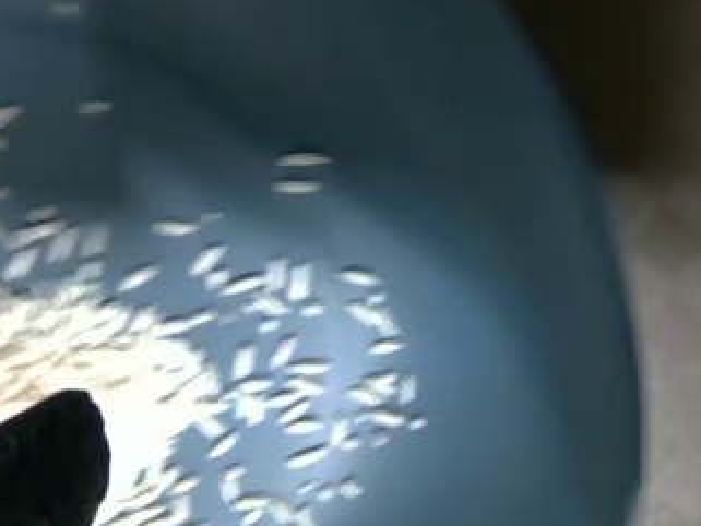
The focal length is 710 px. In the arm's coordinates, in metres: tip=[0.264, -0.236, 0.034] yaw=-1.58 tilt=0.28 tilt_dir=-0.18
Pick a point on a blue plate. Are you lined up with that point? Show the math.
Blue plate: pixel (284, 22)
Where the gripper would land: (417, 316)
Offset right in the picture: about -0.022 m
Offset up in the picture: about 0.054 m
Picture right, in the arm's axes = (cos(yaw), sin(yaw)) = (cos(-1.58), sin(-1.58)) = (-0.009, -1.000)
Picture up, in the arm's axes = (-sin(yaw), cos(yaw)) = (1.000, -0.009)
Move = offset right * picture right + offset up * picture up = -0.022 * (-0.009, -1.000) + 0.054 * (1.000, -0.009) = (0.054, 0.022) m
New position = tip + move = (0.264, -0.236) + (0.054, 0.022) = (0.318, -0.214) m
Length of the move = sqrt(0.054^2 + 0.022^2) = 0.058 m
Lined up (within 0.02 m)? 0.058 >= 0.02, so no
